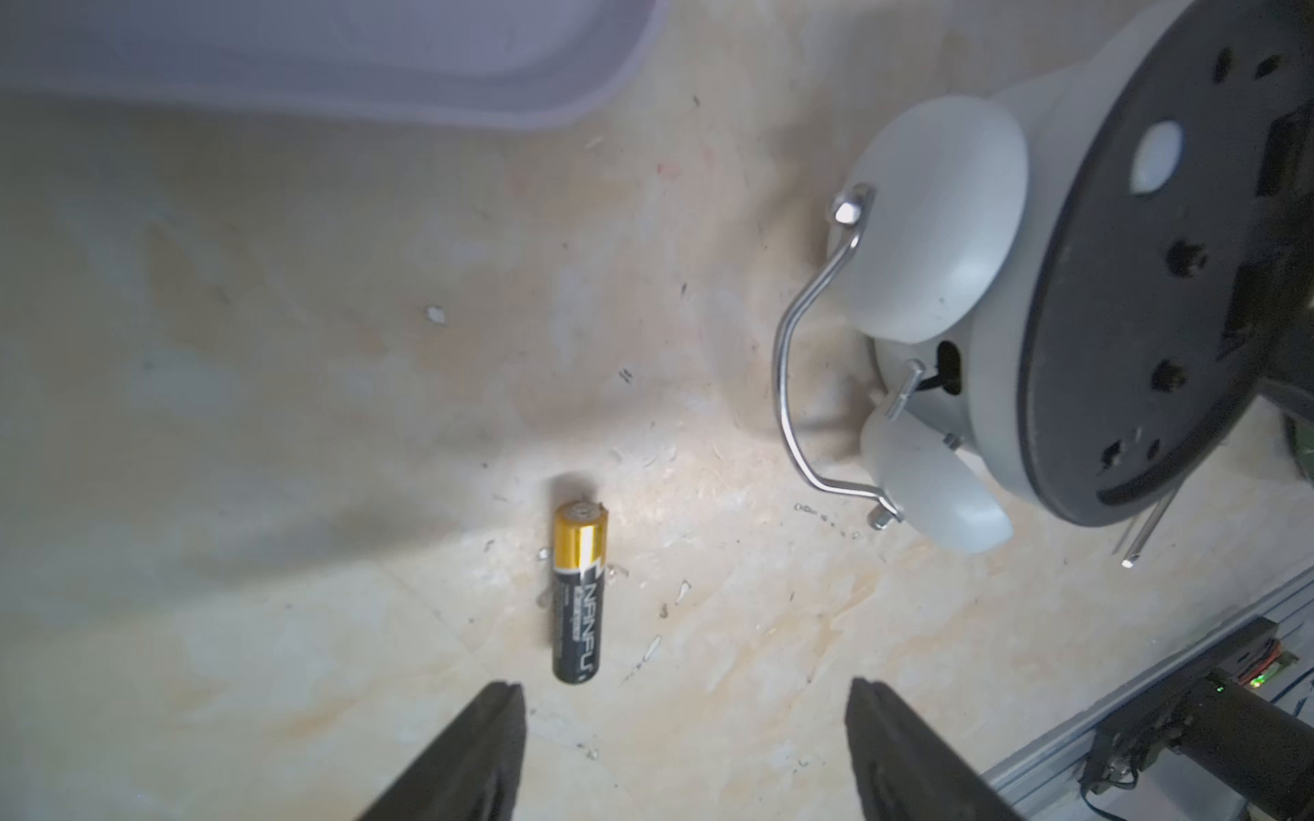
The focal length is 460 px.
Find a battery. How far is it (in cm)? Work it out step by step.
Location: (582, 517)
Edges: (577, 683), (581, 501)
Size in pixels = √((581 − 577)² + (683 − 501)²) = 182 px
Real size ≈ 5.0 cm
Distance = focal length × real size / size in pixels = 460 × 5.0 / 182 = 12.6 cm
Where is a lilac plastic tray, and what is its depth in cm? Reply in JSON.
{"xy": [490, 63], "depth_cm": 8.5}
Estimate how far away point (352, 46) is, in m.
0.078
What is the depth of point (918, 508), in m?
0.122
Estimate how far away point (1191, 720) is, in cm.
32.4
